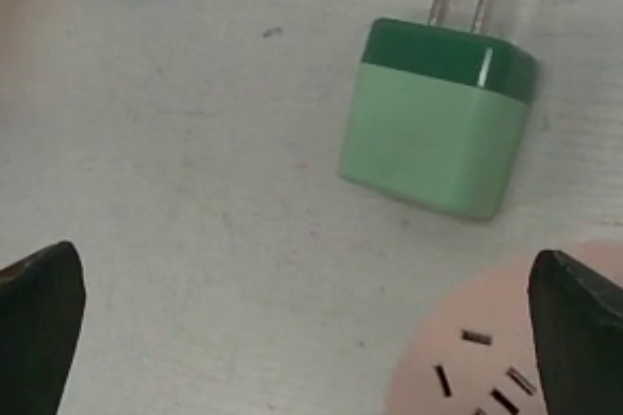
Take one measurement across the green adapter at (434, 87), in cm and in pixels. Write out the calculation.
Real size ~ 4.5 cm
Edges: (359, 69), (527, 111)
Size in pixels = sqrt((527 - 359)**2 + (111 - 69)**2) = 173 px
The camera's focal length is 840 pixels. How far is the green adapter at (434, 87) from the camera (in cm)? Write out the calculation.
Distance from the camera = focal length * real size / size in pixels = 840 * 4.5 / 173 = 21.8 cm
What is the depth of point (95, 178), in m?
0.308
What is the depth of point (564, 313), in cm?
13.0
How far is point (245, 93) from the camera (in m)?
0.275
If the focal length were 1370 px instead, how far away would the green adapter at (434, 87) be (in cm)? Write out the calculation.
Distance from the camera = focal length * real size / size in pixels = 1370 * 4.5 / 173 = 35.6 cm
